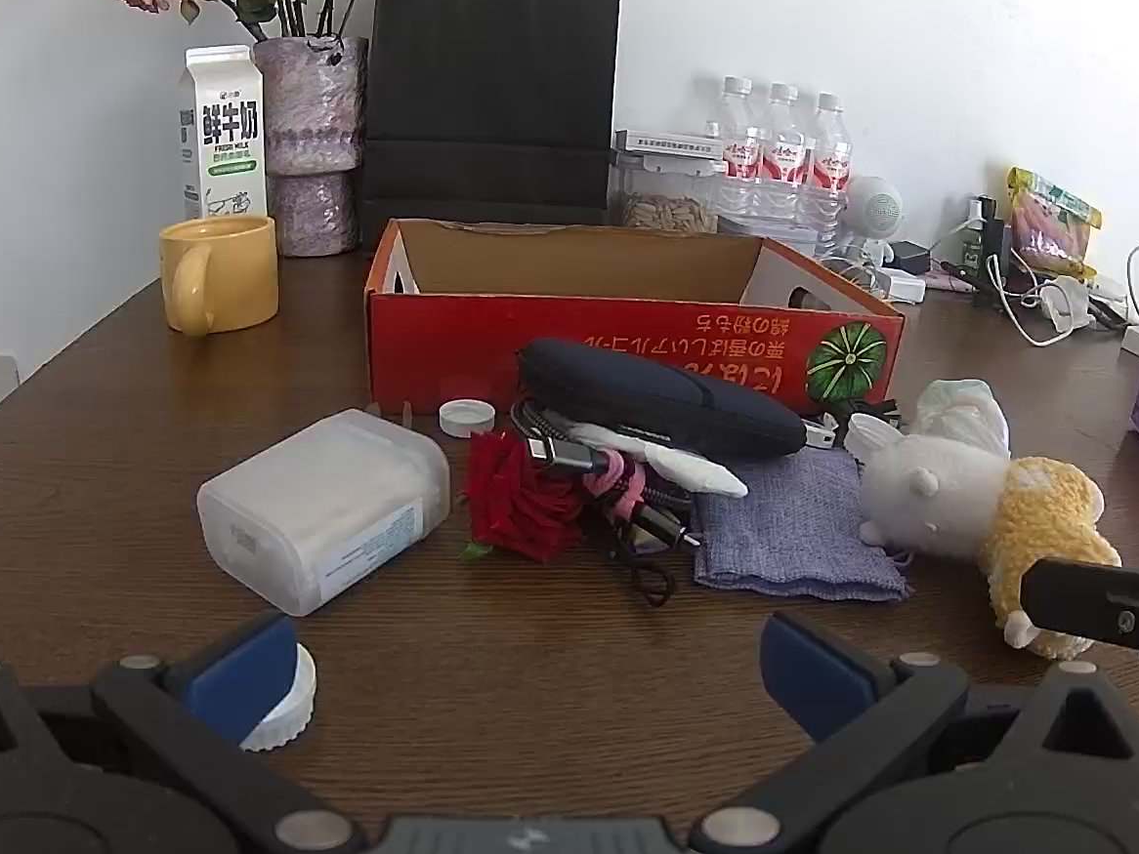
**longest dimension the translucent plastic box
Answer in millimetres.**
97 millimetres

**The white-and-yellow plush toy at (1023, 519) from the purple cloth pouch at (798, 527), distance (millimetres)?**
101 millimetres

**Distance between the translucent plastic box at (325, 504) and the milk carton at (225, 131) please
Answer in millimetres.**
528 millimetres

**For the dark zip case and the black paper bag, which is farther from the camera?**
the black paper bag

